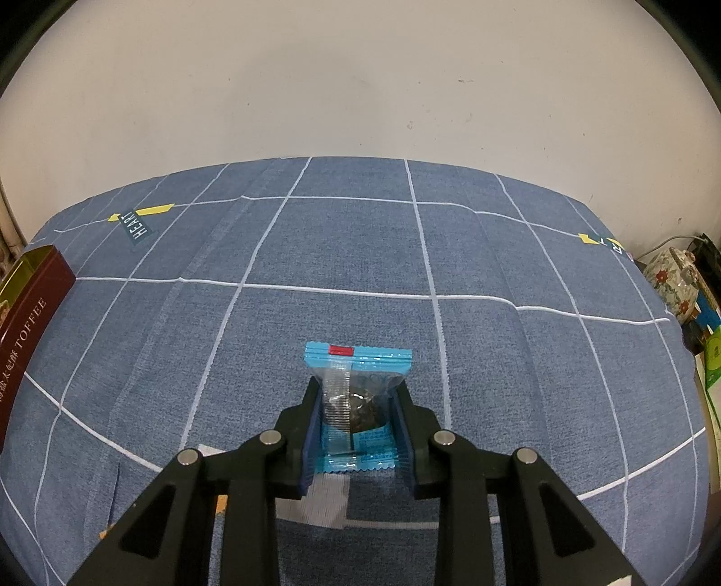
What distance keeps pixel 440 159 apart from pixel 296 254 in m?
0.26

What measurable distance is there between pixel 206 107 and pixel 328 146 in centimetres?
19.8

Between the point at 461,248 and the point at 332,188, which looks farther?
the point at 332,188

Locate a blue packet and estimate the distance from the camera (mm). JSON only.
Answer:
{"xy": [358, 392], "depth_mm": 104}

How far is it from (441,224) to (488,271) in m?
0.06

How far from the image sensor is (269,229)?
21.8cm

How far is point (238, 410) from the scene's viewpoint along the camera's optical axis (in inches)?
4.74

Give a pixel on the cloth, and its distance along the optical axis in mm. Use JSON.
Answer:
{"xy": [518, 361], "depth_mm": 138}

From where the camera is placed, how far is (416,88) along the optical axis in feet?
0.83

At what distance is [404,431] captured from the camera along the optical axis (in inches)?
3.22

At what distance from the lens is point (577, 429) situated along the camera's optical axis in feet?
0.35

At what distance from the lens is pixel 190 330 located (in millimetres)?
150

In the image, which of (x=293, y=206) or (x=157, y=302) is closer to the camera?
(x=157, y=302)

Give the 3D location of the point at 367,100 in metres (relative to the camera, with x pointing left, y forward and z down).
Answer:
(-0.014, 0.272, -0.261)

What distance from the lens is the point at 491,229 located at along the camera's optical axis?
0.22 m

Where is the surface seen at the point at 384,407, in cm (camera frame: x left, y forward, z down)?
(-1.1, 10.3, 3.7)

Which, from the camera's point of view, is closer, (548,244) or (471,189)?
(548,244)

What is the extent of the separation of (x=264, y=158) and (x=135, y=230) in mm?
202

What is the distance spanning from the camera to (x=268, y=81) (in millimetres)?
253
